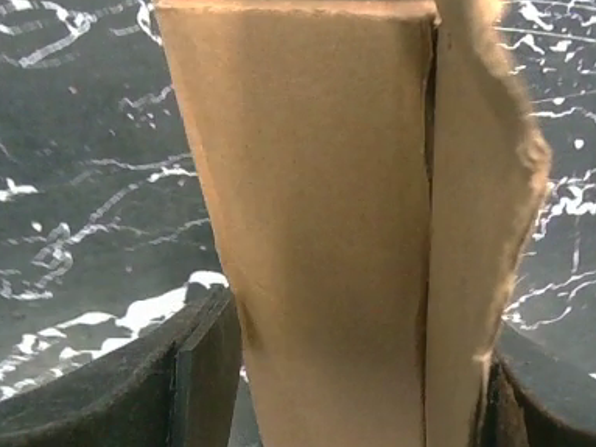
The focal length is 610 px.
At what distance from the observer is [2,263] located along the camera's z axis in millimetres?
281

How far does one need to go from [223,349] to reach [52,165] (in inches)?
7.83

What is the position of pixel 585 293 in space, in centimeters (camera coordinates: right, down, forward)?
(14.7, 3.6, 29.7)

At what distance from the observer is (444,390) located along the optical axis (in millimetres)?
110

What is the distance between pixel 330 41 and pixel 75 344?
0.724 ft

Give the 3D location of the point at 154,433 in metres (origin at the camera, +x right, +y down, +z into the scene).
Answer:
(-0.022, 0.032, 0.097)

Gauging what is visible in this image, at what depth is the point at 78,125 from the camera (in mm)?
301

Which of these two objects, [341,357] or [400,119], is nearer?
[400,119]

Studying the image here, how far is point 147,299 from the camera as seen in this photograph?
0.281 m

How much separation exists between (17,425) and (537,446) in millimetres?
61

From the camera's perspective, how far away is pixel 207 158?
119 mm

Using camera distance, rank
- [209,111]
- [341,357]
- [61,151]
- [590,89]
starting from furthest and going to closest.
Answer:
[590,89] → [61,151] → [341,357] → [209,111]

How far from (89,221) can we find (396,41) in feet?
0.748

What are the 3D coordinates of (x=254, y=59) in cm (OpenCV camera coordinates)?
(-0.7, -2.7, 10.2)

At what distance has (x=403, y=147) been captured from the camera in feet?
0.327

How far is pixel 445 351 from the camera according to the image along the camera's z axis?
0.350 feet

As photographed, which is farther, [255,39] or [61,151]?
[61,151]

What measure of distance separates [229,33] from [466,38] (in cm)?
4.1

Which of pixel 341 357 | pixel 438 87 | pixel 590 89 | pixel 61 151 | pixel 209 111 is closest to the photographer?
pixel 438 87

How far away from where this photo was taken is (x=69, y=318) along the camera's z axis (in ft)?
0.908

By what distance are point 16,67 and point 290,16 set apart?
252 millimetres

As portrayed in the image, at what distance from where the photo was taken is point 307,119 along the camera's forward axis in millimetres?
104

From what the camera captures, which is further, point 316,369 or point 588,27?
point 588,27
